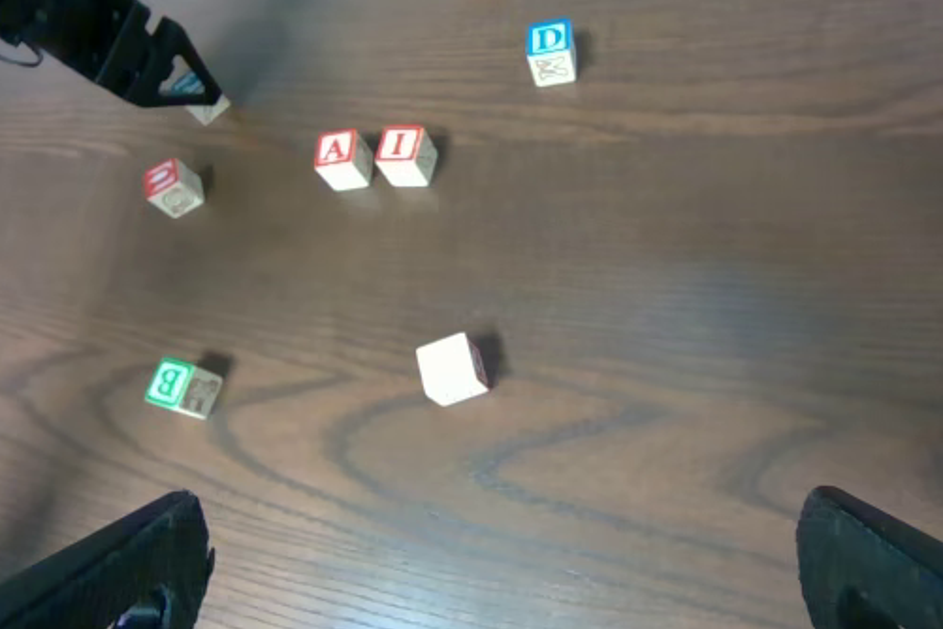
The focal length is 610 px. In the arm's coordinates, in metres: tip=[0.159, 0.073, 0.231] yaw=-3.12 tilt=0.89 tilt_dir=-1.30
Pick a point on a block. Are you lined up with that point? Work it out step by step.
Block: at (450, 360)
Where the gripper would land if lowered straight down: (631, 573)
Offset right in the picture ≈ -0.090 m
Offset up in the picture ≈ 0.111 m
Picture right, in the arm's axes = (cos(yaw), sin(yaw)) = (cos(-3.12), sin(-3.12)) = (-1.000, -0.022)
Picture up, in the arm's axes = (-sin(yaw), cos(yaw)) = (0.022, -1.000)
Move = offset right * picture right + offset up * picture up = -0.090 * (-1.000, -0.022) + 0.111 * (0.022, -1.000) = (0.092, -0.109) m
New position = tip + move = (0.159, 0.073) + (0.092, -0.109) = (0.251, -0.036) m
Length of the move = sqrt(0.092^2 + (-0.109)^2) = 0.143 m
Lined up (within 0.02 m)? 0.143 >= 0.02, so no
